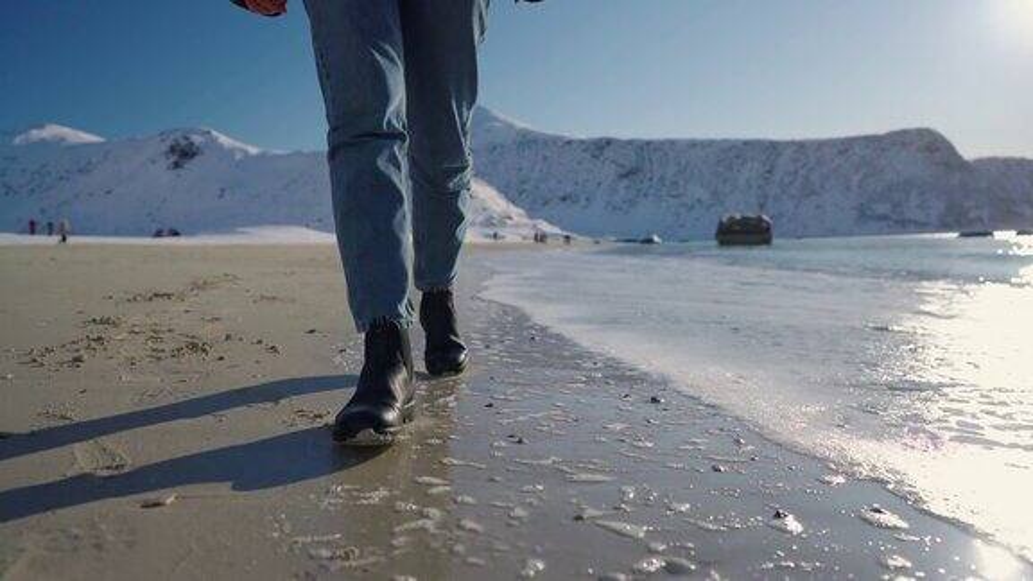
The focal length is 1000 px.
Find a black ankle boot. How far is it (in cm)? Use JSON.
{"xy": [379, 390], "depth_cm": 166.9}
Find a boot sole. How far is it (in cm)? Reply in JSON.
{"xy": [379, 434], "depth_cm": 157.1}
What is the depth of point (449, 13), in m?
2.12
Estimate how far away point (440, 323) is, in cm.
236.3
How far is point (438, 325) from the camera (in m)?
2.36
